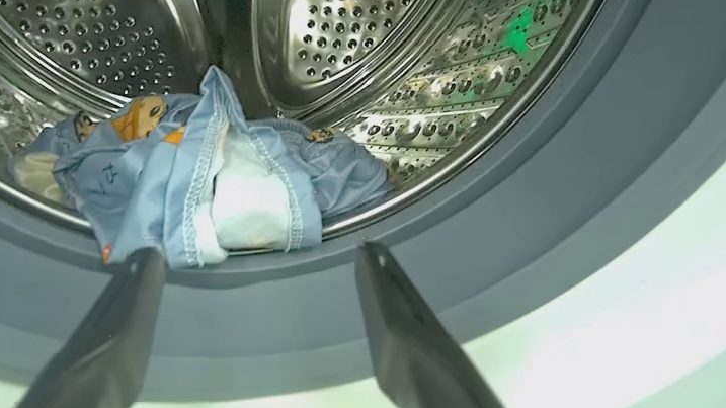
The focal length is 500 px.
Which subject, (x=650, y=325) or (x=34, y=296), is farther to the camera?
(x=650, y=325)

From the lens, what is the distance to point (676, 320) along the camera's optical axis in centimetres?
22.6

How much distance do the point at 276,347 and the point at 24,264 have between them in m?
0.100

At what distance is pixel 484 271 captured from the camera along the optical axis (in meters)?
0.203

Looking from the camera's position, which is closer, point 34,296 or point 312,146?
point 34,296

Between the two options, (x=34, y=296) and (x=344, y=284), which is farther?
(x=344, y=284)

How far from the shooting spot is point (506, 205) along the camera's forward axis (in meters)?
0.213

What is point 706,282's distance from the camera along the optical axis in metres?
0.217

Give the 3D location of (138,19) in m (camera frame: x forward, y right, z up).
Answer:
(0.391, -0.191, 0.158)

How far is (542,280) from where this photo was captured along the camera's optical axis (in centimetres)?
19.1

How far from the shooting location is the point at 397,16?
1.494ft

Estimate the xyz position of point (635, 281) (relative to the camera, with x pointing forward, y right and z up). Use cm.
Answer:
(20.9, 10.1, -2.9)

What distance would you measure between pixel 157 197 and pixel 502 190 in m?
0.143

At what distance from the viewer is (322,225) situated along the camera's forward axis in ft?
0.789

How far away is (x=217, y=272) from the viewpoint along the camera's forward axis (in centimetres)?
20.7

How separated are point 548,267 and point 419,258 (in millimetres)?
51

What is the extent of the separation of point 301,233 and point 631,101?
132mm

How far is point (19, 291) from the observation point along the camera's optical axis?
15.9cm

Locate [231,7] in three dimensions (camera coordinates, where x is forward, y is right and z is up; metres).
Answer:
(0.402, -0.111, 0.168)

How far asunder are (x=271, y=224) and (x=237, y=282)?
0.029 meters

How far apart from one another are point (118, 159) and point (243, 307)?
3.30 inches
